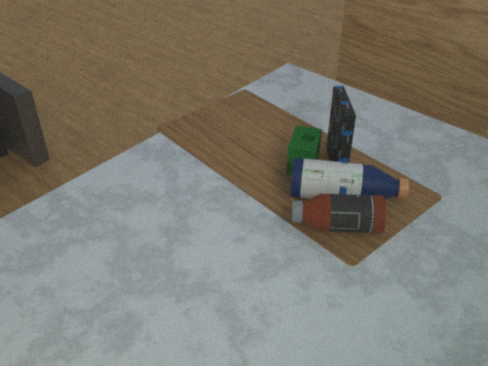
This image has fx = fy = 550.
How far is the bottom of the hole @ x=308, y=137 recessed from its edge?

0.01 m.

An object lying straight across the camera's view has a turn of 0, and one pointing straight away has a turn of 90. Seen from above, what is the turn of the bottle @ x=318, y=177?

9 deg.

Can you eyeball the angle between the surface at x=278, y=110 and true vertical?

87 deg.

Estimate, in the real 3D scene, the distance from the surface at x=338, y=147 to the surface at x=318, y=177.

0.08 m.

